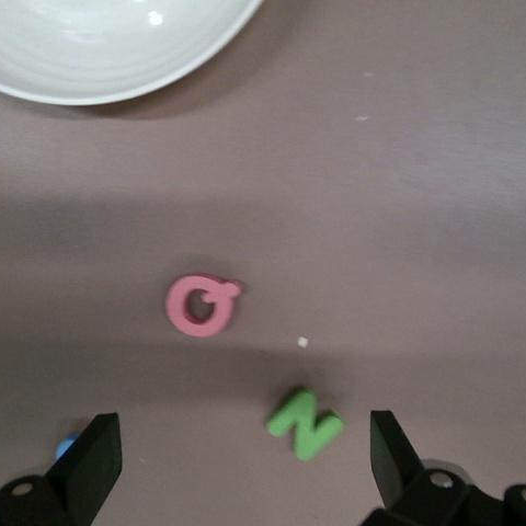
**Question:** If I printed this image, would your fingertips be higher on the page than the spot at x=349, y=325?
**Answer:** no

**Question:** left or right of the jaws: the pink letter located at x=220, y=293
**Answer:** left

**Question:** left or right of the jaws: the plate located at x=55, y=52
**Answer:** left

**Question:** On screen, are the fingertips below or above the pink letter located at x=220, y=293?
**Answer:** below

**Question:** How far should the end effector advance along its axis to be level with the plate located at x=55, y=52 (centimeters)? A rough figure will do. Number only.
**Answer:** 5

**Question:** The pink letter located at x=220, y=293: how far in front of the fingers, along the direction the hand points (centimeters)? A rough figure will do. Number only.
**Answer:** 6

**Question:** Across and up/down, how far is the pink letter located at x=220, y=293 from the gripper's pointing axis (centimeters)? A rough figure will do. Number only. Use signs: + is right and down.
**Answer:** [-2, -4]

